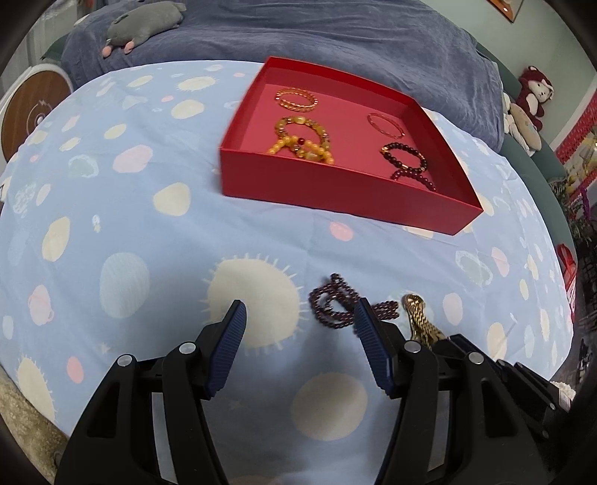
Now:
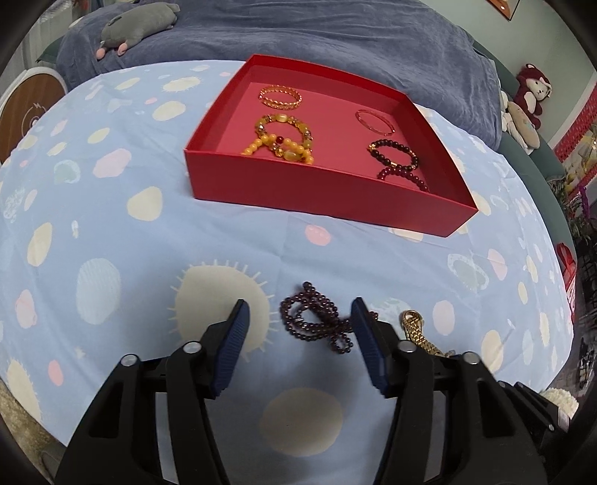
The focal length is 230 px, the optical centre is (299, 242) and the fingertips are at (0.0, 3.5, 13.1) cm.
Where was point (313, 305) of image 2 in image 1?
[340, 295]
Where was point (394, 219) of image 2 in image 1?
[407, 218]
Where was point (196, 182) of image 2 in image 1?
[227, 179]
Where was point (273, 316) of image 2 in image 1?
[303, 306]
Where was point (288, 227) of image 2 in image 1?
[314, 223]
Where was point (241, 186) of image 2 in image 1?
[270, 184]
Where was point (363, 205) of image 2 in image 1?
[381, 204]
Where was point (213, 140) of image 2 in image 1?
[239, 139]
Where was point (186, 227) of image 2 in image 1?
[215, 222]
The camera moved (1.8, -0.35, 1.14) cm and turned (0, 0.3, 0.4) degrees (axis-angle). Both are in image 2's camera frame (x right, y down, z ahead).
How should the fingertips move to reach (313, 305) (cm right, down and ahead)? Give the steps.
Same point in image 1: (340, 295)
Lens distortion: small
Without the rotation = (340, 295) rotated by (0, -0.3, -0.4) degrees = (339, 295)
Parallax in x = 339 - 313 = 26 px
Pixels from centre = 339 - 299 = 40 px
Depth = (focal length × move right - pixels from centre × move ahead) / parallax = (230 × 1.8 - 40 × 1.14) / 26 = (414 - 45.6) / 26 = 368.4 / 26 = 14.2 cm
Right of the camera = (x - centre x) × depth / focal length = (313 - 299) × 14.2 / 230 = 0.9 cm
Down from the camera = (y - centre y) × depth / focal length = (305 - 242) × 14.2 / 230 = 3.9 cm
Offset = (right, down, depth) - fingertips = (0.9, 3.9, 14.2) - (0.0, 3.5, 13.1) = (0.9, 0.4, 1.1) cm
Between the fingers? maybe
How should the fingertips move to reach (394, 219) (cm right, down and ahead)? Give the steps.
Same point in image 1: (407, 218)
Lens distortion: too large to triangulate
Depth ≈ 17.9 cm
Right of the camera ≈ 7.9 cm
Down from the camera ≈ -1.9 cm
Offset = (right, down, depth) - fingertips = (7.9, -1.9, 17.9) - (0.0, 3.5, 13.1) = (7.9, -5.4, 4.8) cm
Between the fingers? no
